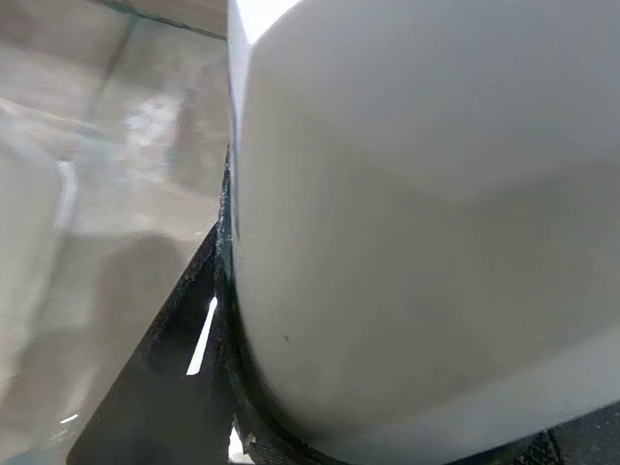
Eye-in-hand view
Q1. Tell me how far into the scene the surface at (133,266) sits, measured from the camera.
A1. Depth: 35.1 centimetres.

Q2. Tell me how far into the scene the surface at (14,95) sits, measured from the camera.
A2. Depth: 39.7 centimetres.

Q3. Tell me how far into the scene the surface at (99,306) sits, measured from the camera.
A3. Depth: 33.5 centimetres.

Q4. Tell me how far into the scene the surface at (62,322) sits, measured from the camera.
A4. Depth: 32.6 centimetres.

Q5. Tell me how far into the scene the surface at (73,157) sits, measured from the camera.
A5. Depth: 38.5 centimetres.

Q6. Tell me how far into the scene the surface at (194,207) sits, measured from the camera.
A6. Depth: 37.9 centimetres.

